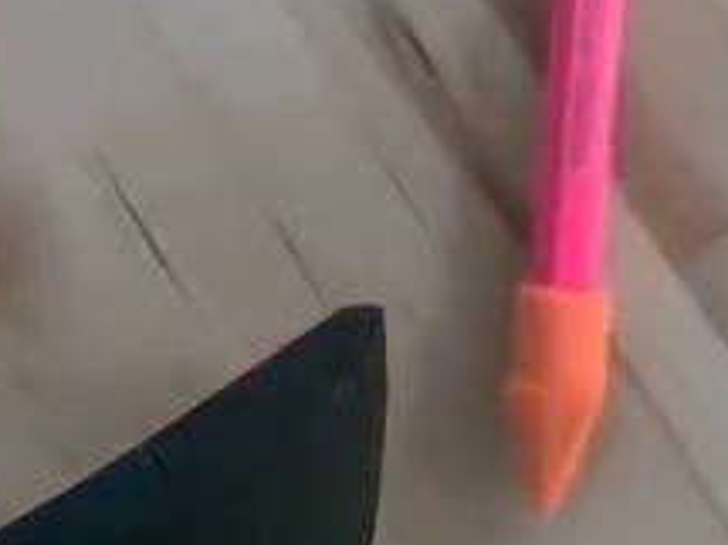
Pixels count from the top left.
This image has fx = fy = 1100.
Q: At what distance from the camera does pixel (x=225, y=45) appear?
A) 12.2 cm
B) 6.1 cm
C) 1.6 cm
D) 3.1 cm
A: A)
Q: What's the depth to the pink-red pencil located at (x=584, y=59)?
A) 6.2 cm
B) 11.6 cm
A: B)
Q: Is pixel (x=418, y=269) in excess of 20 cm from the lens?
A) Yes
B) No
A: B)
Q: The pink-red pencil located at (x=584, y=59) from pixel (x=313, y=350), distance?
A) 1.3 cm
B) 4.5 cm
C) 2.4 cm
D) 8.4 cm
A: B)
